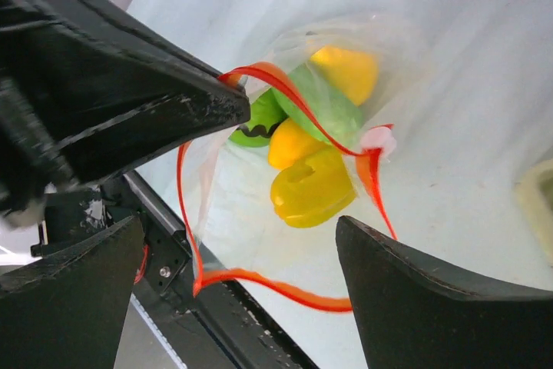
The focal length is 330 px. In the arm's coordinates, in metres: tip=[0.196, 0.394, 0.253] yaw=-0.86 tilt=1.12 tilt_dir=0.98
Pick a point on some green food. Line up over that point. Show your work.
Green food: at (252, 136)
Spot straight below the gripper: (345, 234)
Offset right in the picture ~ -0.078 m
Offset up in the picture ~ 0.101 m
Picture right, in the arm's axes = (cos(yaw), sin(yaw)) = (cos(-0.86), sin(-0.86)) = (0.652, -0.758)
Picture up, in the arm's axes = (-sin(yaw), cos(yaw)) = (0.758, 0.652)
Move = offset right * picture right + offset up * picture up = -0.078 * (0.652, -0.758) + 0.101 * (0.758, 0.652) = (0.026, 0.125) m
Target = tip + move = (0.196, 0.394) + (0.026, 0.125) = (0.222, 0.519) m
Length of the move = sqrt(0.026**2 + 0.125**2) = 0.128 m
Lined up already (within 0.02 m)? 0.128 >= 0.02, so no
